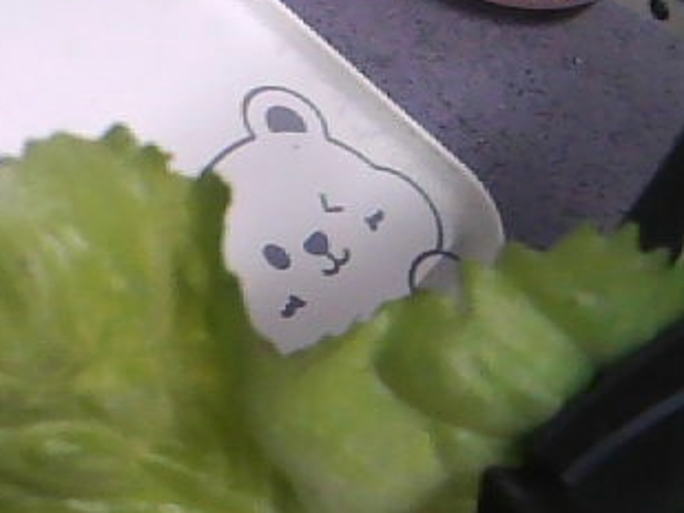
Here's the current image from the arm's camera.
(1) Depth of point (293, 416) from the viewer? Use metres. Number only.
Solution: 0.124
(2) Point (539, 5) is how far from the camera? Use metres. Number only.
Solution: 0.496
(3) How far off is point (184, 357) from whoever took this picture? Use metres. Number only.
Solution: 0.127
